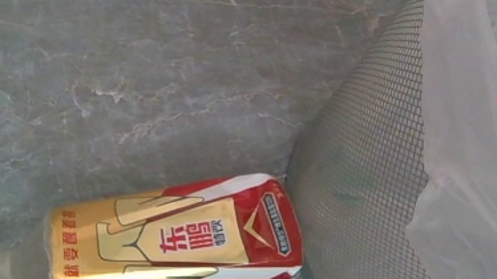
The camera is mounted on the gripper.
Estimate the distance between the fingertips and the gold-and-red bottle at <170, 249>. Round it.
8 in in a straight line.

